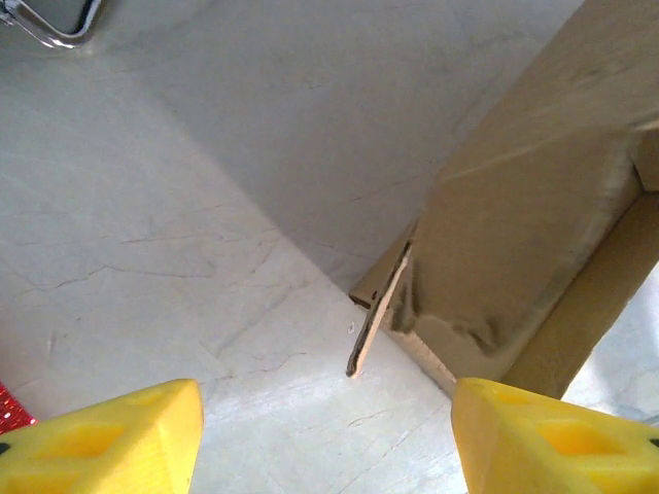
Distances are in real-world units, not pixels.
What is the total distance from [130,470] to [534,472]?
61 millimetres

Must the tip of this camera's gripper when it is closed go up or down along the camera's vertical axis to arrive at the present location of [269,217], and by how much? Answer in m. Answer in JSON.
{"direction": "up", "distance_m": 0.055}

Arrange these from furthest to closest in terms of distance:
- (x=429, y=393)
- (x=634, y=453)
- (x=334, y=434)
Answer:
1. (x=429, y=393)
2. (x=334, y=434)
3. (x=634, y=453)

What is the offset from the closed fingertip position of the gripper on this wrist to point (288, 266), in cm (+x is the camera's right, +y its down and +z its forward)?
(-2.4, -2.3, 17.8)

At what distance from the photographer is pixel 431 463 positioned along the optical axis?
0.32 m

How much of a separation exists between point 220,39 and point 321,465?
0.29 m

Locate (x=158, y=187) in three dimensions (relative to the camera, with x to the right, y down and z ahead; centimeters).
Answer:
(-9.9, -3.6, 24.1)

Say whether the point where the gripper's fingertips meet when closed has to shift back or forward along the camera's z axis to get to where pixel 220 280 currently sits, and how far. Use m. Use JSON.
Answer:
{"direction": "forward", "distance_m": 0.164}

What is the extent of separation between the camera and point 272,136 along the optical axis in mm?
262

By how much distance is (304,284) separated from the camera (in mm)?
275

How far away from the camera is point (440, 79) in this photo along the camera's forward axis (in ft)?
0.99

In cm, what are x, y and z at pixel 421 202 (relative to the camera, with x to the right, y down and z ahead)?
(7.3, -3.4, 30.1)

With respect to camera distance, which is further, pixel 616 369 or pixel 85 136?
pixel 616 369

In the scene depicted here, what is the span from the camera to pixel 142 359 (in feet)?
0.80

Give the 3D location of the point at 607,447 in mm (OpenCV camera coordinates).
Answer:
(45, 32, 64)

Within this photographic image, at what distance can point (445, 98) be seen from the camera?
303mm

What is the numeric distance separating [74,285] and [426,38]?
288 millimetres

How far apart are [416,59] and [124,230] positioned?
9.12 inches

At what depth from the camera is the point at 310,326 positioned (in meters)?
0.28

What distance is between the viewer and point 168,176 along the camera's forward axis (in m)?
0.24

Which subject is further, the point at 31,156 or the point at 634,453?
the point at 31,156

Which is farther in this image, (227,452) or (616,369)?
(616,369)

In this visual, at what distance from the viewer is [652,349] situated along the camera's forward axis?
0.40 m

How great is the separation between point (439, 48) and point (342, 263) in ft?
0.58

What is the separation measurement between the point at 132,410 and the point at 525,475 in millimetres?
68

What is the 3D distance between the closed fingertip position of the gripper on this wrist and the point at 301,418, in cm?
20.5

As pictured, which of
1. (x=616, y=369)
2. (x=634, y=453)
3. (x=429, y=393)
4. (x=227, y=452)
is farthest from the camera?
(x=616, y=369)
